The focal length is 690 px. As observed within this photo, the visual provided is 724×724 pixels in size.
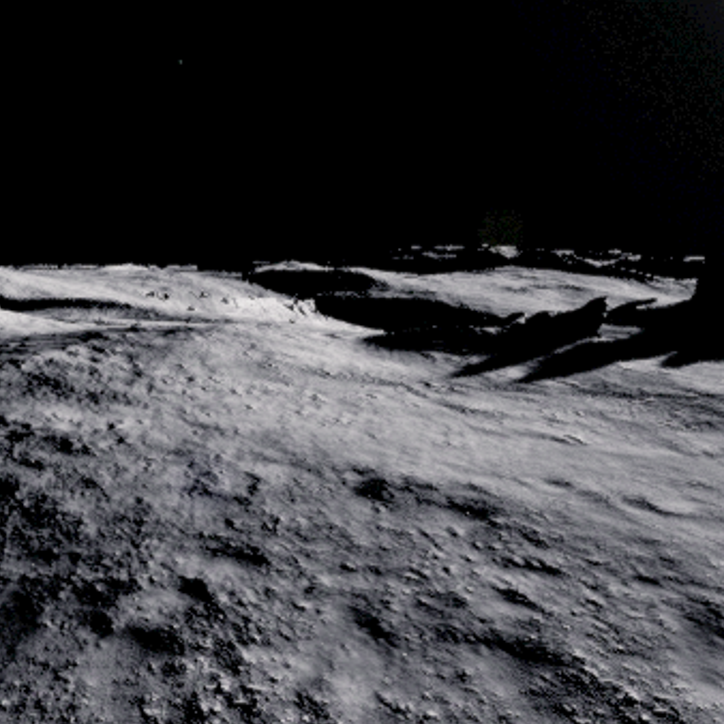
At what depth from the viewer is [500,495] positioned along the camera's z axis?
12567 millimetres

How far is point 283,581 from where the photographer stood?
30.1 feet

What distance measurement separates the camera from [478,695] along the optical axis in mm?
6982

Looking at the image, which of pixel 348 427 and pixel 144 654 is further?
pixel 348 427

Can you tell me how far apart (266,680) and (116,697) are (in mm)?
1459

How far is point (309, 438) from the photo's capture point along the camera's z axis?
1576cm

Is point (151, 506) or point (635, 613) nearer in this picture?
point (635, 613)

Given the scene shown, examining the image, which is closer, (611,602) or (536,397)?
(611,602)

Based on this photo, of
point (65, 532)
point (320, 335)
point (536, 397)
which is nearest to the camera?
point (65, 532)

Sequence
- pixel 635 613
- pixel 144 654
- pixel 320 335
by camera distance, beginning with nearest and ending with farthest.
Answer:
1. pixel 144 654
2. pixel 635 613
3. pixel 320 335

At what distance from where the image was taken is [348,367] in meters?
26.6

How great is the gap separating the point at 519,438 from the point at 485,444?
1.31 meters

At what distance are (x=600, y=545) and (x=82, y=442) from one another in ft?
34.1

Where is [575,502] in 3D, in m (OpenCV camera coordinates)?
(3.85, 2.54, 12.41)

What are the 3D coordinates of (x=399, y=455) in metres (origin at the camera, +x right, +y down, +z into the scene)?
(0.81, 2.00, 14.78)

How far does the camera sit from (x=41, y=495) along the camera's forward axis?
11.6 metres

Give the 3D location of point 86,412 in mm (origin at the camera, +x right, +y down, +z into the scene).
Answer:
(-6712, 1233, 16896)

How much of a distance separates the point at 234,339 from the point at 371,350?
685 centimetres

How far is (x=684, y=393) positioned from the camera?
24262 millimetres

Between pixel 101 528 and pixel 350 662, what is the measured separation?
193 inches

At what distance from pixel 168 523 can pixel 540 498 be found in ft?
21.4

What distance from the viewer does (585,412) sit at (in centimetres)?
2069

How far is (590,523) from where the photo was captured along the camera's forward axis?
11.4 m
